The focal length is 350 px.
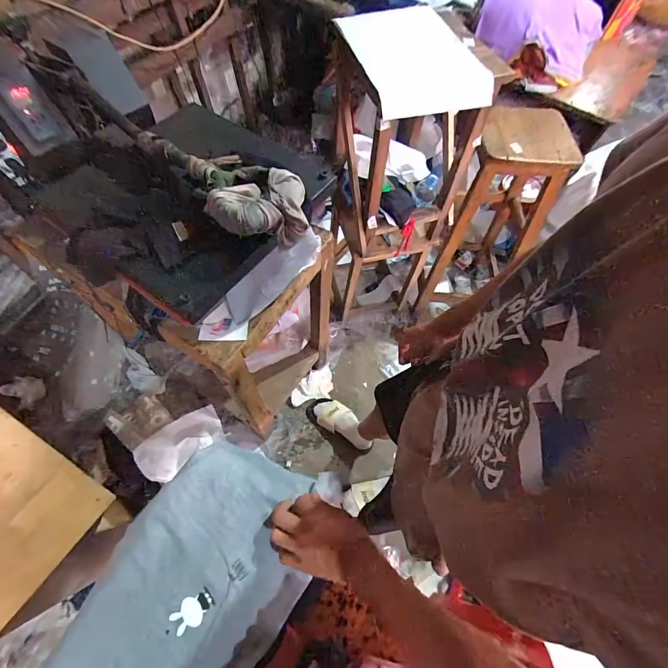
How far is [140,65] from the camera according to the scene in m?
1.240

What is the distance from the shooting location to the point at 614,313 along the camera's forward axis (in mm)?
178

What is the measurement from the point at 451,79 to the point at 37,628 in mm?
1818

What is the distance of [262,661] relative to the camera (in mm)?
470

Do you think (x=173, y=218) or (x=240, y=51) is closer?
(x=173, y=218)

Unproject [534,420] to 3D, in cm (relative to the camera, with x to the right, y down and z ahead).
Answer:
(12.1, 5.2, 21.4)

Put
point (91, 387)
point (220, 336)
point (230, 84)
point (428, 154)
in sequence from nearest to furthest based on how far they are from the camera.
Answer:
point (220, 336), point (91, 387), point (428, 154), point (230, 84)

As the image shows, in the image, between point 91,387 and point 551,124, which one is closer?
point 551,124

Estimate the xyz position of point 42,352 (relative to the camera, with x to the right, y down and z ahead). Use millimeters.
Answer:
(-1049, 68, 1275)

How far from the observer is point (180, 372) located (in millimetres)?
1310

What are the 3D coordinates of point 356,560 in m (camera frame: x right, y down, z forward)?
(0.031, 0.311, 0.486)

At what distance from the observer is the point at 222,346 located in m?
0.692

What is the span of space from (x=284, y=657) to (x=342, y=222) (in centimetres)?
108.0

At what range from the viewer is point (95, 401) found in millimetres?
1313

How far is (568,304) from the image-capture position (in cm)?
21.3

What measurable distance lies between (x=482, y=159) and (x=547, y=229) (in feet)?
1.690

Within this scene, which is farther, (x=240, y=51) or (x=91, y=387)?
(x=240, y=51)

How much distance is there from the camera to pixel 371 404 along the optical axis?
1489mm

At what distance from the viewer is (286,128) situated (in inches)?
82.96

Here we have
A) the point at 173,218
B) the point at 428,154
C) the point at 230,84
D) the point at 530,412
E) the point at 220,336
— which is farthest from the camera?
the point at 230,84

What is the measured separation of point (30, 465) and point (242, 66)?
185.1 centimetres

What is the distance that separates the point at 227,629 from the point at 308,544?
0.165 m

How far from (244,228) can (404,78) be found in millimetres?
485
